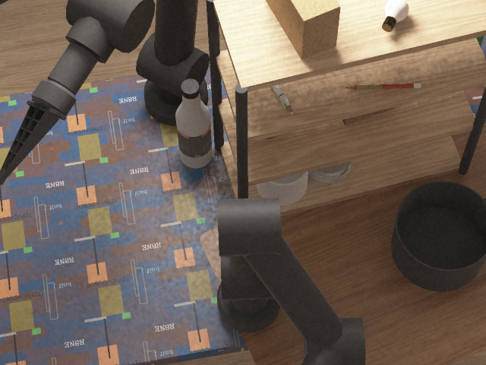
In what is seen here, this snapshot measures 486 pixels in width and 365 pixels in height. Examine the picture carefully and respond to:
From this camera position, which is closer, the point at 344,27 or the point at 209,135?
the point at 344,27

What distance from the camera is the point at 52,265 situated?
201.8 cm

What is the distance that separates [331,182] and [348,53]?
17.00 inches

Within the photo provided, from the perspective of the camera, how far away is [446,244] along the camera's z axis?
2028 mm

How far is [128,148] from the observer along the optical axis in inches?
83.76

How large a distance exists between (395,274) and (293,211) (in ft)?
0.699

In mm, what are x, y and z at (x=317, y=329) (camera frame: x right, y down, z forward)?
(114, 225, 1763)

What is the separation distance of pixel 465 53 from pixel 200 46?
1340mm

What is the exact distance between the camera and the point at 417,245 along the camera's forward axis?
6.652 feet

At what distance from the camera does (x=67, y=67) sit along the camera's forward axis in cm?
168.3

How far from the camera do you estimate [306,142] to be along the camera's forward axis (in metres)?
1.945

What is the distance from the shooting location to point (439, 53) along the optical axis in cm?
185.1

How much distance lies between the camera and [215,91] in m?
1.942

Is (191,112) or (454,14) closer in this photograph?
(454,14)

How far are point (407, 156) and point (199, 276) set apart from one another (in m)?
0.442

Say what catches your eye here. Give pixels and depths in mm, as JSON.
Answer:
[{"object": "pencil", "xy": [386, 86], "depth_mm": 1813}, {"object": "bottle", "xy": [194, 127], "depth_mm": 1981}]

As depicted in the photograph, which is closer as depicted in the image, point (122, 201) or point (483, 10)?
point (483, 10)

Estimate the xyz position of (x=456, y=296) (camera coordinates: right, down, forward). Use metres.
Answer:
(0.369, 0.197, 1.986)
